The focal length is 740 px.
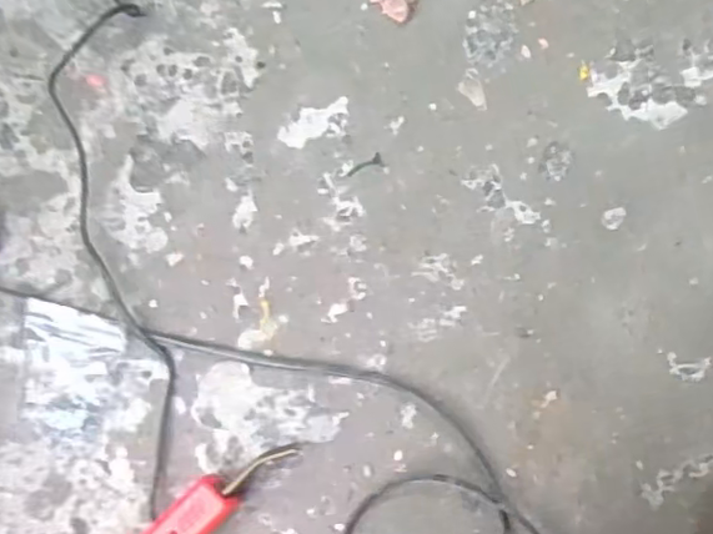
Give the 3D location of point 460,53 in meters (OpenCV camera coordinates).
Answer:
(0.080, -0.160, 0.557)

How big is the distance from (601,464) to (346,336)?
8.14 inches

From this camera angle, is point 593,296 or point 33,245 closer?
point 593,296

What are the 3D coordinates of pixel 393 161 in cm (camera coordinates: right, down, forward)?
(3.0, -7.8, 55.8)

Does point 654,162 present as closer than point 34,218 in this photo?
Yes

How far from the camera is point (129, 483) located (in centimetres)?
57.0

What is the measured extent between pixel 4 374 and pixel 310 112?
293mm

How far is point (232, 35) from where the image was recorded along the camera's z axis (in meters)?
0.594

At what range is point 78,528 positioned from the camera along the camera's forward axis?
57.1cm

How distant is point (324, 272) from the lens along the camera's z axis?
55.7 cm

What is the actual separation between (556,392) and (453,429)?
79mm

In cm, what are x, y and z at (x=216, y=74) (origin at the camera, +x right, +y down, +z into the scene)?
(-9.9, -14.3, 59.2)

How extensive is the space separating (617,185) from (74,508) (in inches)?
17.97

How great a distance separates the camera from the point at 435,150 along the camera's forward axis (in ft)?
1.815

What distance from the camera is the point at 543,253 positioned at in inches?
20.91

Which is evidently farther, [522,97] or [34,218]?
[34,218]

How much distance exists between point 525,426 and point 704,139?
251 millimetres

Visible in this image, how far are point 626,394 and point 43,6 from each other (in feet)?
1.716

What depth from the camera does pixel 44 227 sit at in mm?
603

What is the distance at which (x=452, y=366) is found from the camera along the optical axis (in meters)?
0.534

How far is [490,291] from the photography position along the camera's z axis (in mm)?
536
